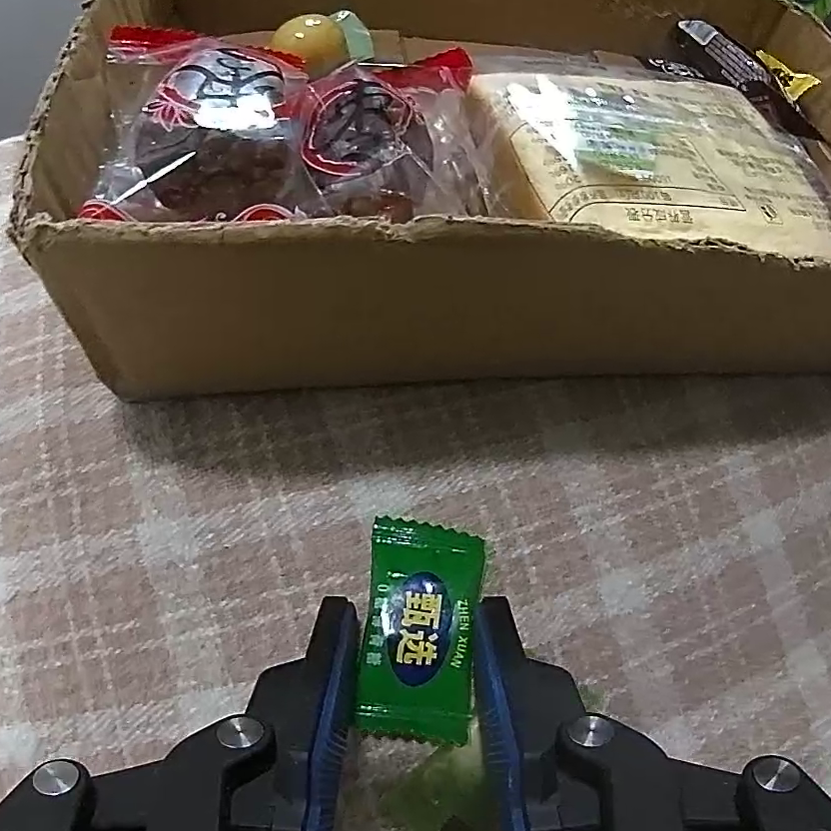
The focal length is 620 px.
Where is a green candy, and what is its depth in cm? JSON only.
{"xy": [422, 633], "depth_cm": 11.8}
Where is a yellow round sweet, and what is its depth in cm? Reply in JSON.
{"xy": [308, 39], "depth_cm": 15.9}
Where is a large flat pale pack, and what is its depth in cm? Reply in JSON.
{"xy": [667, 164], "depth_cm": 13.8}
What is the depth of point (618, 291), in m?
0.108
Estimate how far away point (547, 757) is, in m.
0.074
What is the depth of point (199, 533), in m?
0.127
